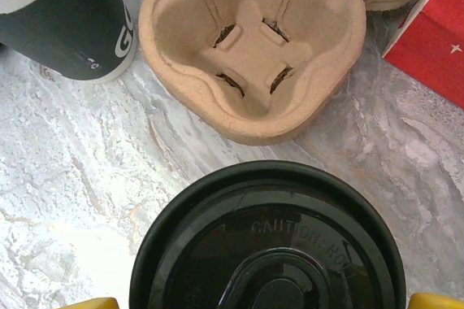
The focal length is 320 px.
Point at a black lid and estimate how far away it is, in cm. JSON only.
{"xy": [268, 276], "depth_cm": 8.9}
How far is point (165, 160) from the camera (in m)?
0.221
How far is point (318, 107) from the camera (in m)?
0.165
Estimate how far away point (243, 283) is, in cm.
8.8
